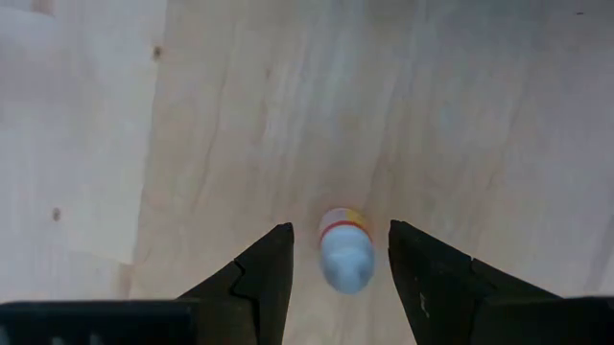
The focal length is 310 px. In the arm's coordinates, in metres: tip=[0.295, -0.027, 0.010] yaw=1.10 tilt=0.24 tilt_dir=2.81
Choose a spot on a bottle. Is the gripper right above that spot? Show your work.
Bottle: at (346, 243)
Going straight down, the gripper lands at: (338, 229)
Gap right in the image ≈ 0.003 m
Gap up in the image ≈ -0.003 m
Image right, in the arm's axes = (cos(yaw), sin(yaw)) = (cos(1.10), sin(1.10)) = (0.454, 0.891)
Image up, in the arm's axes = (-sin(yaw), cos(yaw)) = (-0.891, 0.454)
Move = gap right · image right + gap up · image up = 0.003 · (0.454, 0.891) + (-0.003) · (-0.891, 0.454) = (0.004, 0.001) m
Goal = tip + move = (0.295, -0.027) + (0.004, 0.001) = (0.299, -0.026) m
Length of the move = √(0.004² + 0.001²) = 0.004 m
Lined up (within 0.02 m)? 0.004 < 0.02, so yes
